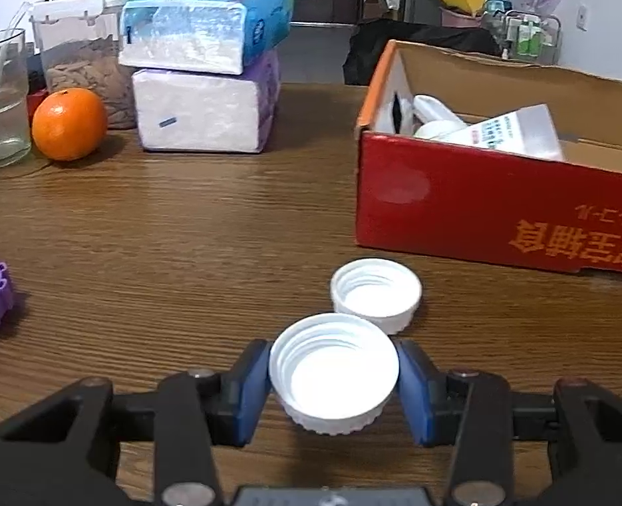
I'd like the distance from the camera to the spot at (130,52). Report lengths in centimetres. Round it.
Roughly 34 centimetres
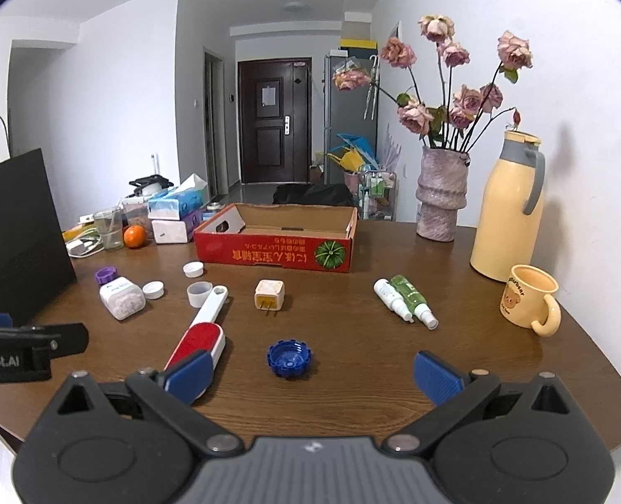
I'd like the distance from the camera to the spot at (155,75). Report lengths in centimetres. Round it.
Roughly 243 centimetres
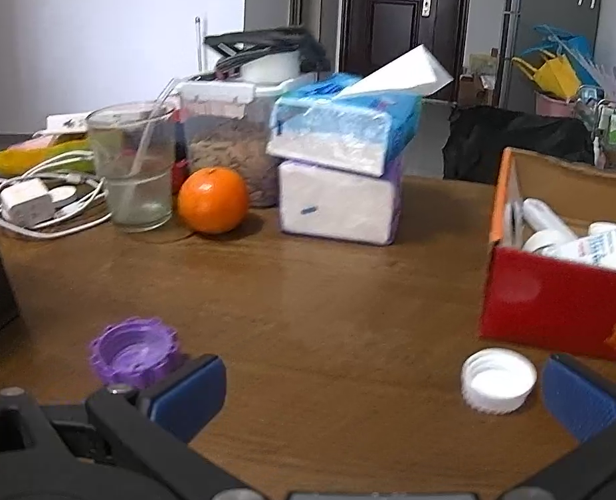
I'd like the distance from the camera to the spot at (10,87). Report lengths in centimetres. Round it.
Roughly 308 centimetres
